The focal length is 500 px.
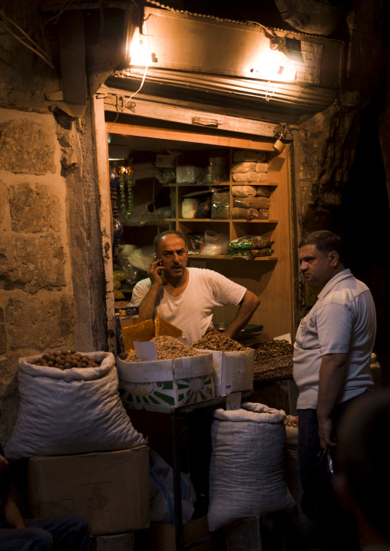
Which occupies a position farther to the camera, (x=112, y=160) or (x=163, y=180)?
(x=163, y=180)

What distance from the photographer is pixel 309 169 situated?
4180 millimetres

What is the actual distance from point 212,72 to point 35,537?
9.31ft

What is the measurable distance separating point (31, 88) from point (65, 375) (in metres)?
1.58

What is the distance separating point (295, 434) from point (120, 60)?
2460 millimetres

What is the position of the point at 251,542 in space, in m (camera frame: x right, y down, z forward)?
(0.31, 1.49, 2.79)

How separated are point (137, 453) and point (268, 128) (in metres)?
2.70

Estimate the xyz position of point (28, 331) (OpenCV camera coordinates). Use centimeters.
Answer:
(-91, 31, 273)

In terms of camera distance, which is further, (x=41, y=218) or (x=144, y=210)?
(x=144, y=210)

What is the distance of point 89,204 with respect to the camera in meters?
2.95

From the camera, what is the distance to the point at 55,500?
93.7 inches

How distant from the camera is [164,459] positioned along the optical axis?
3.25m

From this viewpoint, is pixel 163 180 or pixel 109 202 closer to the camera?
pixel 109 202

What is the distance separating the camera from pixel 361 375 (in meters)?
2.72

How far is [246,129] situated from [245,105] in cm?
18

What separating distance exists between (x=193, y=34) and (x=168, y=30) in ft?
0.60

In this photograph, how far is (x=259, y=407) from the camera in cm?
307

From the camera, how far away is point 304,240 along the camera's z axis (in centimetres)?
293

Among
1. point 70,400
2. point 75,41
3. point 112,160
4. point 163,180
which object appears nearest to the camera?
point 70,400

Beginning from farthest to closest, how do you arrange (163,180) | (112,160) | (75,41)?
(163,180) > (112,160) > (75,41)

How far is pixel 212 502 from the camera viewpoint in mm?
2871

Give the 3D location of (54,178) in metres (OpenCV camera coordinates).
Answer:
(-0.80, -0.56, 2.87)

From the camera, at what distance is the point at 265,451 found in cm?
285
